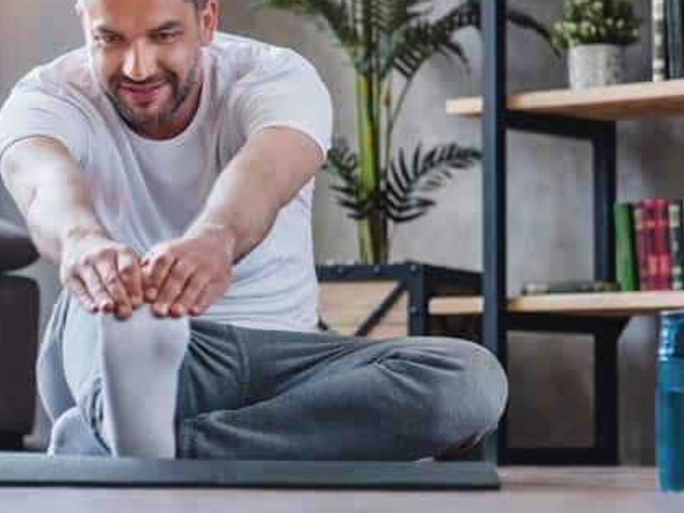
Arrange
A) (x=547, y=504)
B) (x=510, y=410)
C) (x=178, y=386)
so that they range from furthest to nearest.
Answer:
(x=510, y=410)
(x=178, y=386)
(x=547, y=504)

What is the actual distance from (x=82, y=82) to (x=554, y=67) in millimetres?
2416

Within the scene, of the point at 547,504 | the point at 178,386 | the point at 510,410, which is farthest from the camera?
the point at 510,410

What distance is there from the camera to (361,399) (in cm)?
229

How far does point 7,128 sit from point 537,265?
247 cm

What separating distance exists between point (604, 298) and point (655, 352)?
0.52 m

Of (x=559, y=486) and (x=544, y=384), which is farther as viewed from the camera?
(x=544, y=384)

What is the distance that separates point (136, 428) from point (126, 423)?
0.05 feet

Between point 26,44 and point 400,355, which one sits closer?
point 400,355

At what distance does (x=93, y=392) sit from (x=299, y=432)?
0.77 ft

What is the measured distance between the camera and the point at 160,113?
243 centimetres

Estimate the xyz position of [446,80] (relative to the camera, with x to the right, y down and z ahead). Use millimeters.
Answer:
(251, -422, 4962)

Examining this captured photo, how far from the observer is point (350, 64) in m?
5.15

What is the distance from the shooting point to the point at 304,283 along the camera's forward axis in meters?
2.55

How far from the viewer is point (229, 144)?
98.9 inches

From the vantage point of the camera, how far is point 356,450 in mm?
2324

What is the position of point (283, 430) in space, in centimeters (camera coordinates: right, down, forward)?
(-7, 19, 230)

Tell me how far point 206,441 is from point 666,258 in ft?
7.04

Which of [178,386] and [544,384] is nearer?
[178,386]

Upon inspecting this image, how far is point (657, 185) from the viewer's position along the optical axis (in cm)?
459

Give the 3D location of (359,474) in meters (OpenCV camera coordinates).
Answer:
(0.02, 0.22, 2.06)

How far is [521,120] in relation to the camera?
4.33m

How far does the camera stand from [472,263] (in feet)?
16.0
